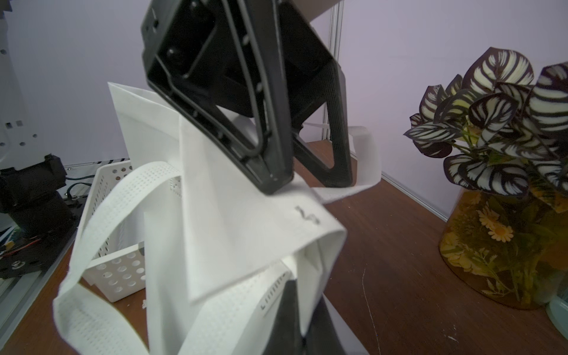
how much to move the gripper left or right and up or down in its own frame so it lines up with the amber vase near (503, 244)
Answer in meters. Right 0.276 meters, then down 0.102 meters.
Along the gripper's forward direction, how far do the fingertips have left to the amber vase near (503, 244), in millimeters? Approx. 138 millimeters.
